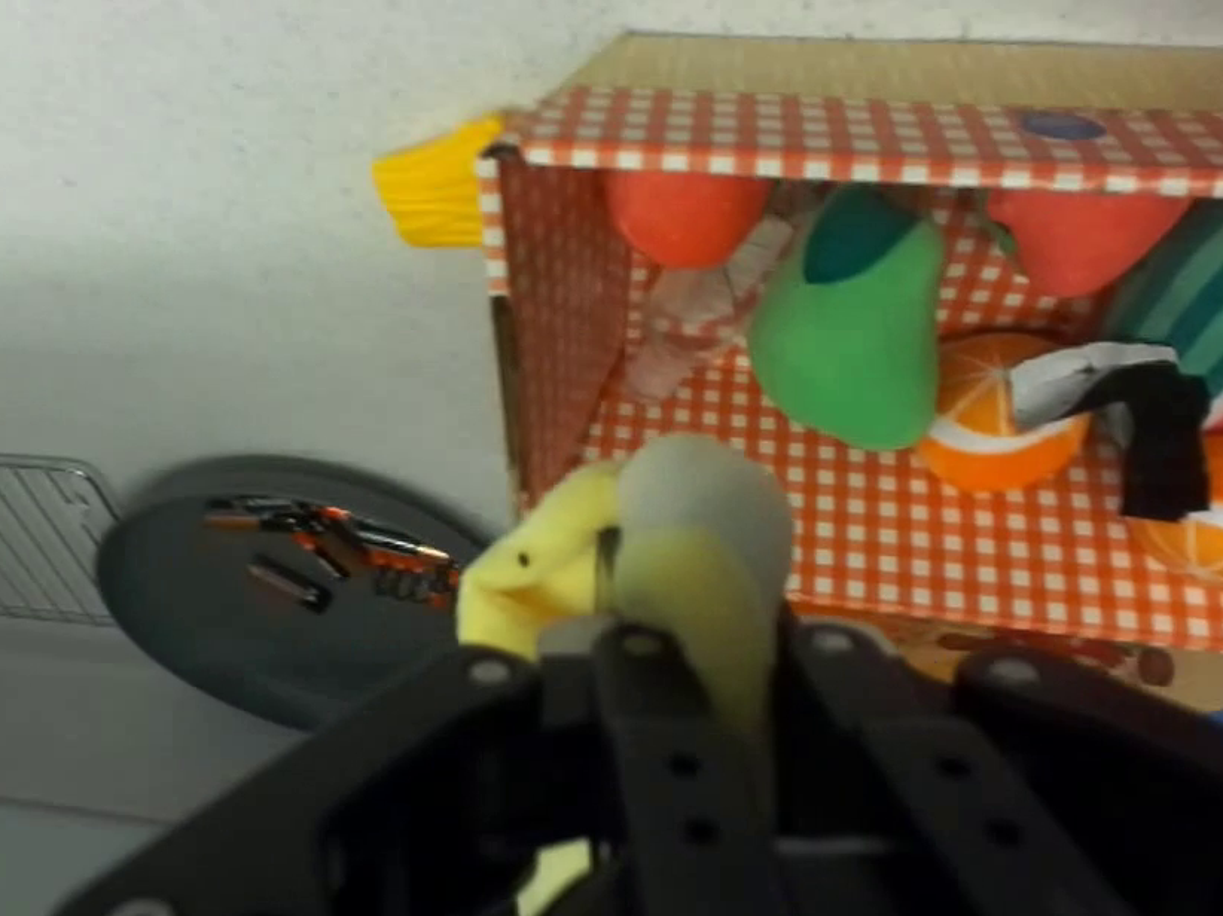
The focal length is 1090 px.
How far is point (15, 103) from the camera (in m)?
0.406
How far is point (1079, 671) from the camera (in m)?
0.120
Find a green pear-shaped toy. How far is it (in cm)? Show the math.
Position in the image: (845, 354)
Opposite edges: (814, 429), (916, 216)
Span in the image = sqrt((916 - 814)^2 + (429 - 216)^2) = 236 px
Real span: about 6.9 cm
Depth = focal length * real span / span in the image = 1090 * 6.9 / 236 = 31.9 cm
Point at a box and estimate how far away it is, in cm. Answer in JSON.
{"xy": [938, 116], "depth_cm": 26.7}
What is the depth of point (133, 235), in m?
0.447
